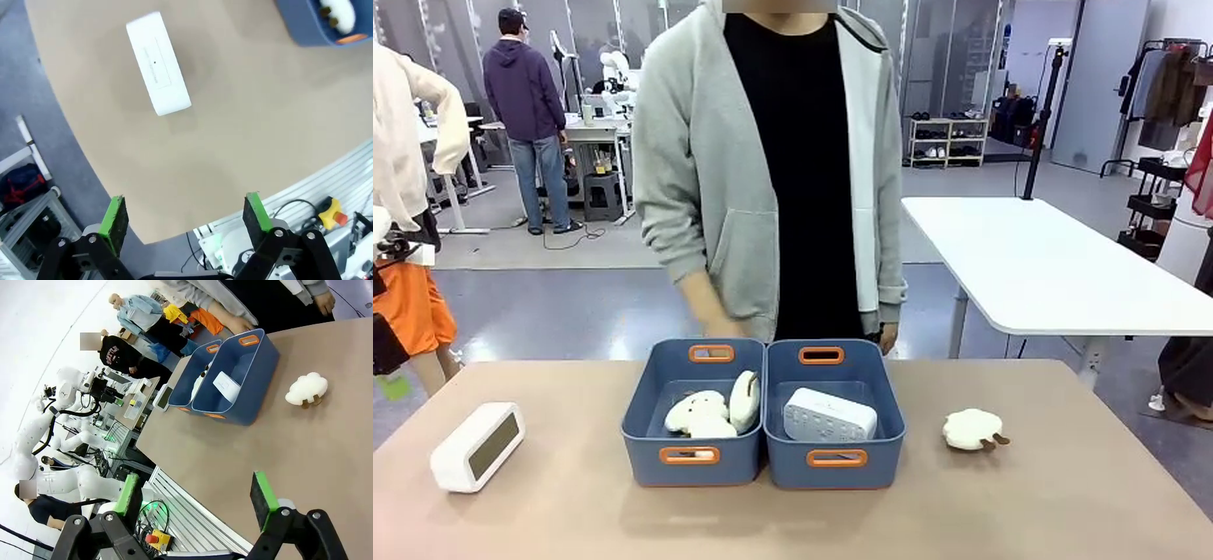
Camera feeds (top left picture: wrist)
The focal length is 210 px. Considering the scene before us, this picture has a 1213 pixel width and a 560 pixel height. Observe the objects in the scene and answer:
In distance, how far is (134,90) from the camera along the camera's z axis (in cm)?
32.4

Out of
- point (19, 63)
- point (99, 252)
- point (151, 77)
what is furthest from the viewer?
point (19, 63)

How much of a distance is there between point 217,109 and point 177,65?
4.64 inches

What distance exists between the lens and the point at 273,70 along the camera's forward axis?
0.326m

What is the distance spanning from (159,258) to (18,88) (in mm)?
1715

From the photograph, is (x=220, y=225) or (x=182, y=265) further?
(x=182, y=265)

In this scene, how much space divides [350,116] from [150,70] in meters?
0.415

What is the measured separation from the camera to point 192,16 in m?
0.295

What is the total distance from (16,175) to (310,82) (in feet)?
5.592

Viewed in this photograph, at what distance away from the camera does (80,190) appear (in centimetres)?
133.0

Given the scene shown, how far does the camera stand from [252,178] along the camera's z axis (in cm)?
38.0

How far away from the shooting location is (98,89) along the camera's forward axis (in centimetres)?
31.9

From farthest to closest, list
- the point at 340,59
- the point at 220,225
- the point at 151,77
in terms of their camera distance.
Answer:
the point at 220,225 > the point at 340,59 > the point at 151,77

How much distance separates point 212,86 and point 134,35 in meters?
0.149

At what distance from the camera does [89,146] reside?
13.56 inches

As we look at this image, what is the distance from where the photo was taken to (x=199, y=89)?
13.00 inches

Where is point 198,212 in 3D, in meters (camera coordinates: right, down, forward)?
(0.023, 0.135, 0.395)

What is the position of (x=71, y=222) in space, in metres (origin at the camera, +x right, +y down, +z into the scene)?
(-0.818, 0.567, 1.284)

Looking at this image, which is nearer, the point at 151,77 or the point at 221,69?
the point at 151,77

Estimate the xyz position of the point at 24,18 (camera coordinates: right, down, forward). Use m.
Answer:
(-1.126, -0.868, 0.958)

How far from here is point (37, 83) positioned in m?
1.106

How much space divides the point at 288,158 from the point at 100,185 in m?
1.251

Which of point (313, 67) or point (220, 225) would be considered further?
point (220, 225)
